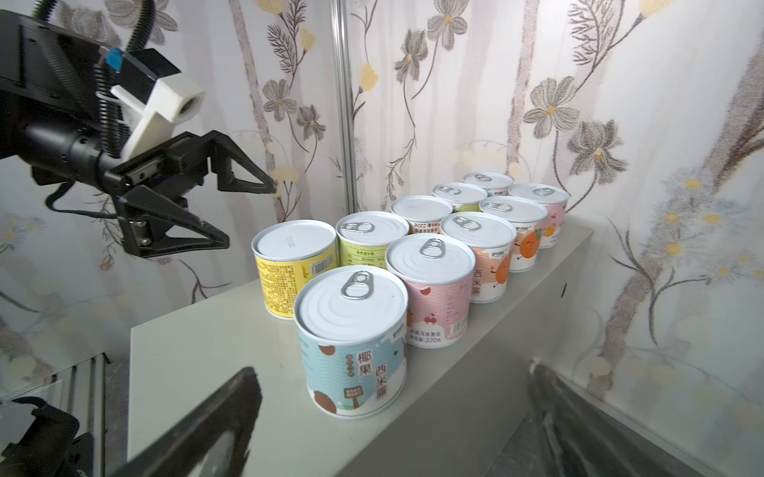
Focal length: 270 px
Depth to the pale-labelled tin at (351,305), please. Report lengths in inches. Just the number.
7.0
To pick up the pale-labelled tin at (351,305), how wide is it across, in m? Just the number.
0.064
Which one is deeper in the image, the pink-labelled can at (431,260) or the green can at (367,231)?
green can
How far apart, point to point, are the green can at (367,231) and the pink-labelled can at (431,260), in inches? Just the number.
3.1
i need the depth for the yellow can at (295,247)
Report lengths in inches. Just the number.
9.6
